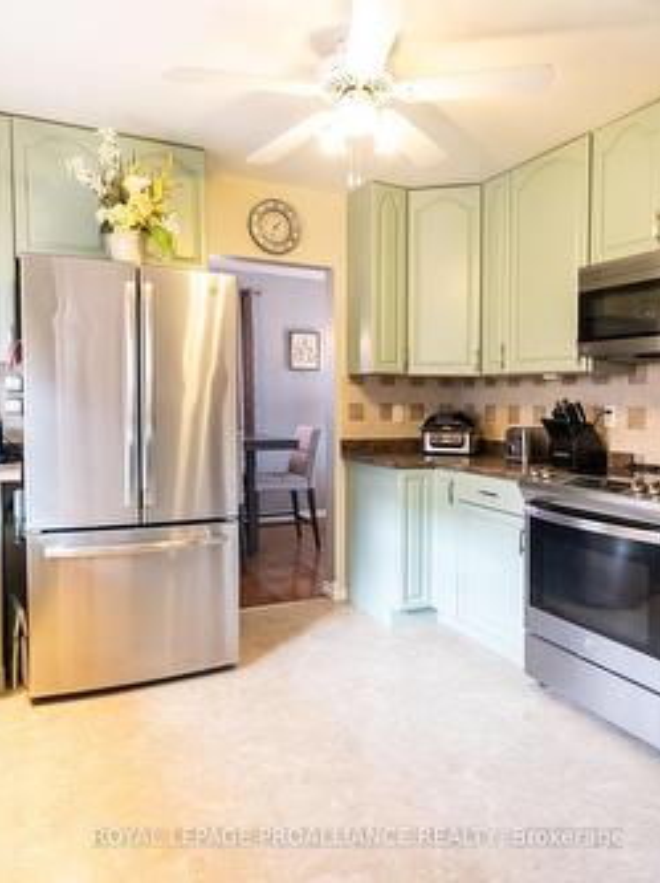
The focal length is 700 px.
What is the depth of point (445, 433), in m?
3.89
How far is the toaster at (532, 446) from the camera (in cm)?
354.5
